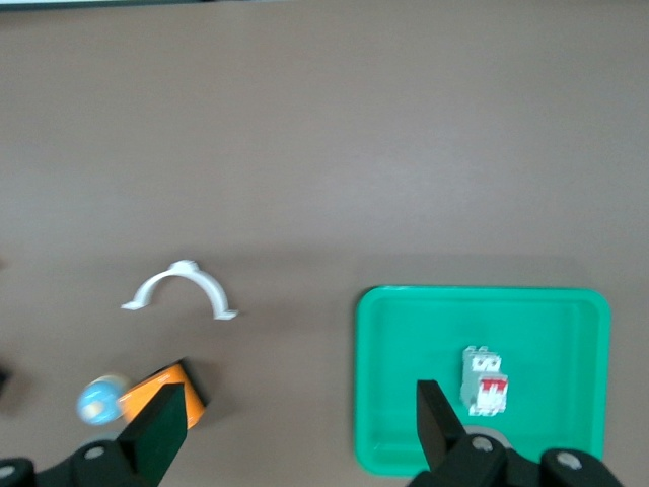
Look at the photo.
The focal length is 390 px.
In this image, the white clip near (x=186, y=269) sits on the gripper's left.
Looking through the camera, the white clip near (x=186, y=269) is about 542 mm away.
